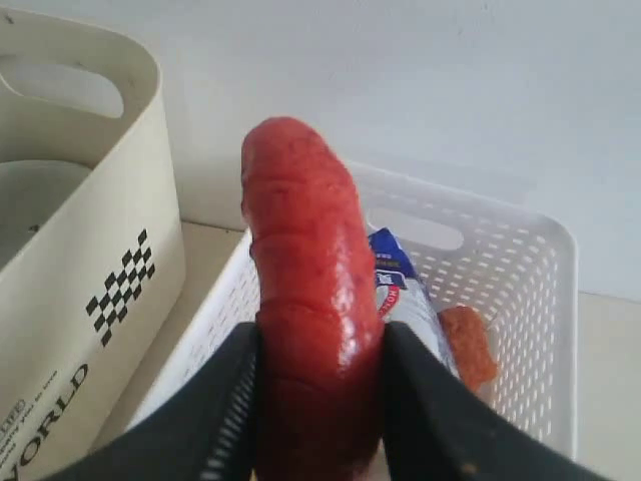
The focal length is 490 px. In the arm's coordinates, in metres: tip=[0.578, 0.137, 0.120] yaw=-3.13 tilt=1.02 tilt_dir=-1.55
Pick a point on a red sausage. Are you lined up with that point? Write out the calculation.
Red sausage: pixel (301, 230)
Going straight down, the gripper lands at: (324, 360)
Gap right in the picture ≈ -0.005 m
Gap up in the picture ≈ 0.012 m
Picture right, in the arm's axes = (cos(yaw), sin(yaw)) = (cos(-3.13), sin(-3.13)) = (-1.000, -0.012)
Picture up, in the arm's axes = (-sin(yaw), cos(yaw)) = (0.012, -1.000)
Move = gap right * picture right + gap up * picture up = -0.005 * (-1.000, -0.012) + 0.012 * (0.012, -1.000) = (0.005, -0.012) m
Target = tip + move = (0.578, 0.137) + (0.005, -0.012) = (0.583, 0.125) m
Distance to move = sqrt(0.005^2 + (-0.012)^2) = 0.013 m
Lined up (within 0.02 m)? 0.013 < 0.02, so yes
